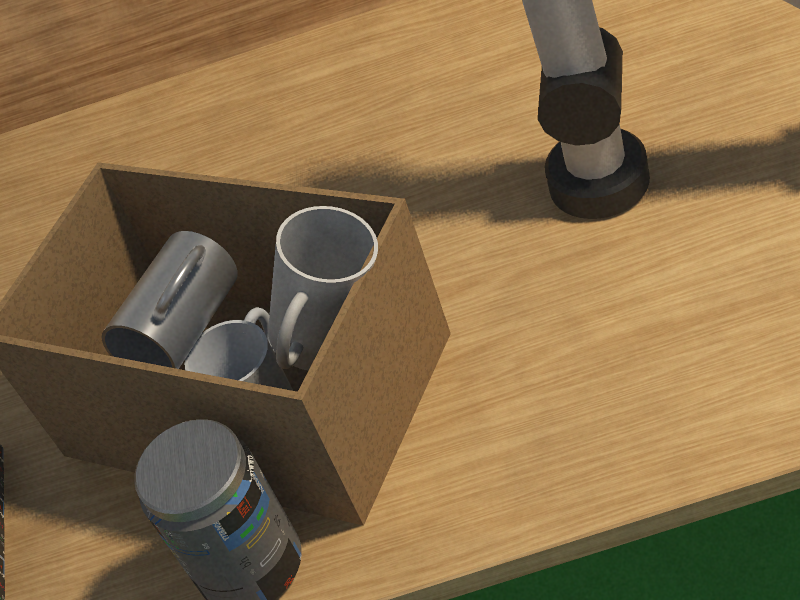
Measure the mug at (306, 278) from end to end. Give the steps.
True size ≈ 12.5 cm
Endpoints: (269, 339), (348, 211)
Apparent size = √((348 - 269)² + (339 - 211)²) = 150 px
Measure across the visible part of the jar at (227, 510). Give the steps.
True size ≈ 8.5 cm
Endpoints: (167, 545), (269, 486)
Apparent size = √((269 - 167)² + (545 - 486)²) = 118 px
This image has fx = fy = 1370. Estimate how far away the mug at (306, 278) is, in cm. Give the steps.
Distance = focal length × true size / apparent size = 1370 × 12.5 / 150 = 114.2 cm
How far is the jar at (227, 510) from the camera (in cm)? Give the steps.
Distance = focal length × true size / apparent size = 1370 × 8.5 / 118 = 98.7 cm
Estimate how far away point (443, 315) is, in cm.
118.6
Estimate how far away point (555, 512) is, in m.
1.063
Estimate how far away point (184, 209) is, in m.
1.202
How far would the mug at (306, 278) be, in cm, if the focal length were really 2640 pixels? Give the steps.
Distance = focal length × true size / apparent size = 2640 × 12.5 / 150 = 220.0 cm
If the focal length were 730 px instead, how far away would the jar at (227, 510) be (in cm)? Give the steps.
Distance = focal length × true size / apparent size = 730 × 8.5 / 118 = 52.6 cm
